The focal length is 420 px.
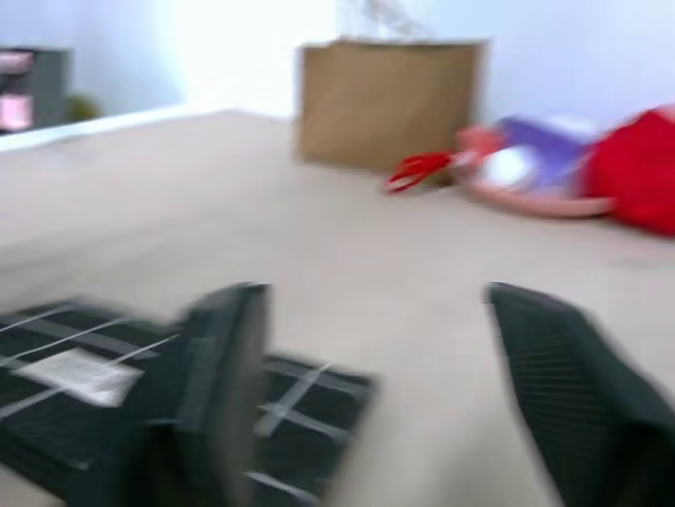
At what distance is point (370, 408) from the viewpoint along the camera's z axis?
190mm

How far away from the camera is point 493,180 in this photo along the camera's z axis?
48.0cm

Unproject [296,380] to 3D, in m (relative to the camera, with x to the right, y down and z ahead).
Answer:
(-0.017, 0.058, 0.192)

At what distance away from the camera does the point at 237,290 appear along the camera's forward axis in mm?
84

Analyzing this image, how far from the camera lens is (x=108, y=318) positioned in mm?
223

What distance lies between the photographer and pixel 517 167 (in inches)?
18.98

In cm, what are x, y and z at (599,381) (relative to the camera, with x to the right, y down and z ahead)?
(4.2, 2.0, 6.4)

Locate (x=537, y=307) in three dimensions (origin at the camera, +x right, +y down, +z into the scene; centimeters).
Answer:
(3.9, 1.0, 7.9)

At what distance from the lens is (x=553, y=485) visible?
0.07 m

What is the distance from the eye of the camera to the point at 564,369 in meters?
0.07

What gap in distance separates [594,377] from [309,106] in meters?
0.56

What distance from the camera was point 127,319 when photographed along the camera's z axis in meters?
0.22

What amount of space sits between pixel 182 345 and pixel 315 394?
129mm

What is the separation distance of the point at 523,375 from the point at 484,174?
1.458 ft

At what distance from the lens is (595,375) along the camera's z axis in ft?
0.21
